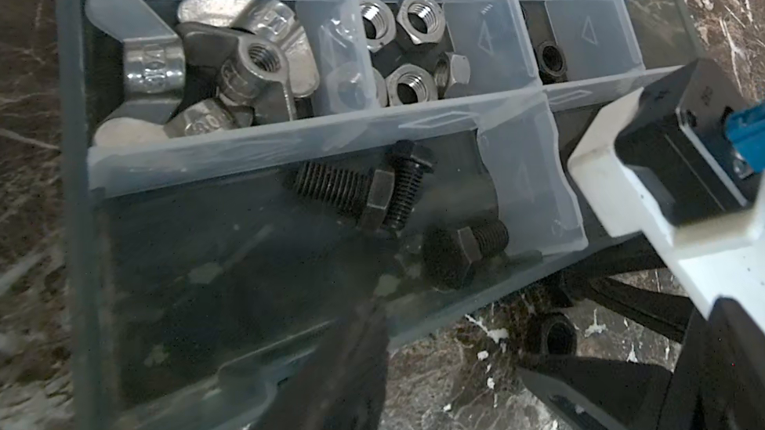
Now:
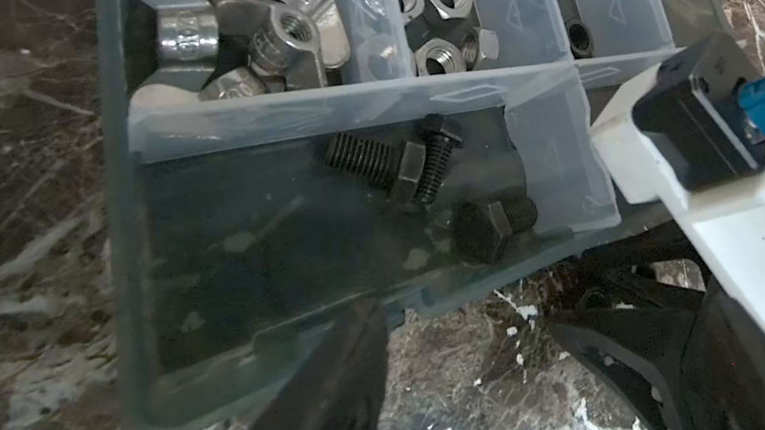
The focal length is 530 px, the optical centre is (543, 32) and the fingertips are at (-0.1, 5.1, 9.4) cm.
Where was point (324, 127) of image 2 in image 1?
[293, 156]
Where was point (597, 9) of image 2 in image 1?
[570, 30]
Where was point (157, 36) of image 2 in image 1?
[123, 69]
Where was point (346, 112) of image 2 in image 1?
[315, 142]
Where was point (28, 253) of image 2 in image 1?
out of view
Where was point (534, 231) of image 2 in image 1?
[506, 254]
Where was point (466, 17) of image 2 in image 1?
[439, 42]
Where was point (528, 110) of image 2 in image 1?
[499, 134]
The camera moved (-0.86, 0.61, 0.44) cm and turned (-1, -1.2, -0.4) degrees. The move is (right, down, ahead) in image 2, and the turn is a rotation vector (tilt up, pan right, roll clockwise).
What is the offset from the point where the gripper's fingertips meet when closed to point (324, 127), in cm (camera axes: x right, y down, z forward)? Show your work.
Same point in image 1: (293, 156)
Lens distortion: small, but non-square pixels can throw off triangulation
Estimated depth: about 19.0 cm
Right of the camera: about -7.9 cm
Down from the camera: about 3.2 cm
Offset = (right, down, depth) - fingertips = (-7.9, 3.2, 19.0) - (-0.1, 5.1, 9.4) = (-7.8, -1.9, 9.6) cm
Would closing now pinch that exact spot? no
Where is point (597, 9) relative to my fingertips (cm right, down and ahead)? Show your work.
Same point in image 1: (570, 30)
Lens distortion: small
Without the rotation = (570, 30) rotated by (1, 1.2, 0.4) degrees = (581, 21)
Disparity in x = 581 - 597 = -16 px
Pixels from centre = 581 - 543 = 38 px
Depth = (focal length * move right - pixels from centre * move ahead) / disparity = (530 * (-0.86) - 38 * 0.44) / (-16) = (-455.8 - 16.72) / (-16) = -472.52 / (-16) = 29.5 cm
Right of the camera = (x - centre x) * depth / focal length = (597 - 543) * 29.5 / 530 = 3.0 cm
Down from the camera = (y - centre y) * depth / focal length = (9 - 32) * 29.5 / 530 = -1.3 cm
Offset = (right, down, depth) - fingertips = (3.0, -1.3, 29.5) - (-0.1, 5.1, 9.4) = (3.1, -6.4, 20.1) cm
Would closing now pinch that exact spot? no
